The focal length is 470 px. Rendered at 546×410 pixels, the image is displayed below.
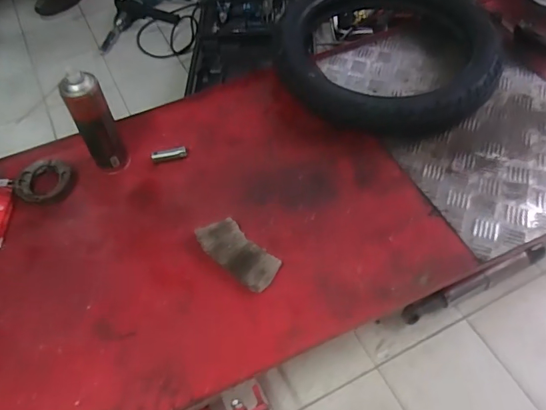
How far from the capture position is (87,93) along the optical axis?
760mm

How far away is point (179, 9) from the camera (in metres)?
1.535

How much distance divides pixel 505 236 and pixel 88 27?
55.24 inches

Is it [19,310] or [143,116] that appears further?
[143,116]

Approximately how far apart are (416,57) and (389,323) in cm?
63.3

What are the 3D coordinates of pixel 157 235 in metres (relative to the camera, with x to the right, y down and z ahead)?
(-0.208, 0.055, 0.832)

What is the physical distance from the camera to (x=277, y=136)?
3.169ft

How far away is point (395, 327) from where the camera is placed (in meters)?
0.893

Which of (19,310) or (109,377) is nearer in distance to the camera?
(109,377)

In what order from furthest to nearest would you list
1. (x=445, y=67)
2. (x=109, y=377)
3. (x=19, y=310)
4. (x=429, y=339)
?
(x=445, y=67), (x=429, y=339), (x=19, y=310), (x=109, y=377)

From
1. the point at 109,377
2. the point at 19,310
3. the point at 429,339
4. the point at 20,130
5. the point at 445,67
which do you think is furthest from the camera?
the point at 20,130

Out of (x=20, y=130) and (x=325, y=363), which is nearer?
(x=325, y=363)

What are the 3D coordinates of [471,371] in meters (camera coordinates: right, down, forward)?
(0.354, 0.297, 0.849)

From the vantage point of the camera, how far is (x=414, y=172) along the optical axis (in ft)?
2.905

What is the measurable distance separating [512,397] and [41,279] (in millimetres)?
841

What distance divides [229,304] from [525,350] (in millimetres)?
583

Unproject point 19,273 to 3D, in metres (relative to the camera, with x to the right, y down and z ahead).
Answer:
(-0.441, 0.120, 0.806)

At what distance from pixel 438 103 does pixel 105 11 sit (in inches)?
47.72

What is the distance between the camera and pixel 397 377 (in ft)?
2.780

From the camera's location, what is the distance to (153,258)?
80.1 cm

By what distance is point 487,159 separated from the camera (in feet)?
2.966

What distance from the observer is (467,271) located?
0.778 m

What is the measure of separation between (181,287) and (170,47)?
3.137 feet
